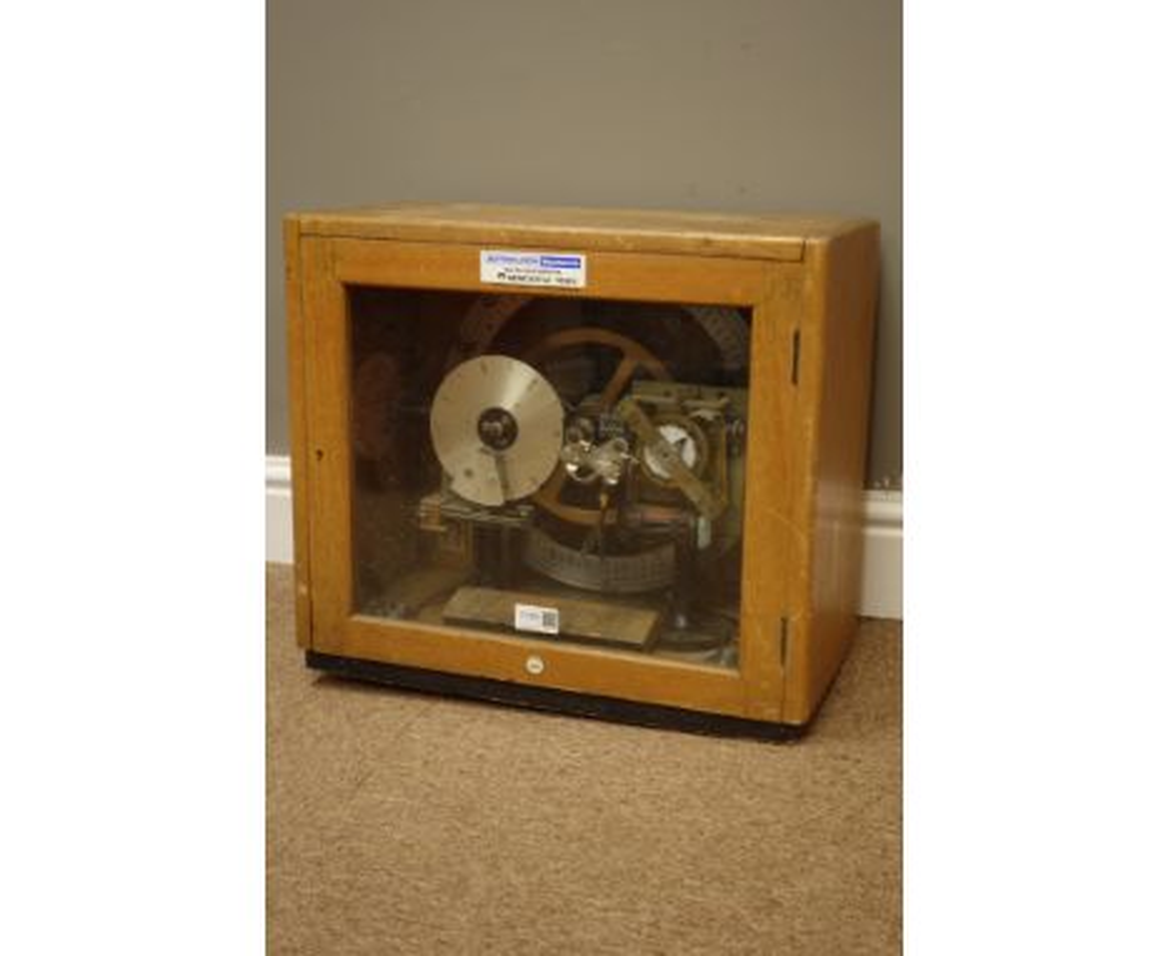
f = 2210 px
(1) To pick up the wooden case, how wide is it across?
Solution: 1.5 ft
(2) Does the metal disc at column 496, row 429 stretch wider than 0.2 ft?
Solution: yes
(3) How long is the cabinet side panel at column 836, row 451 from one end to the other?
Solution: 1.5 ft
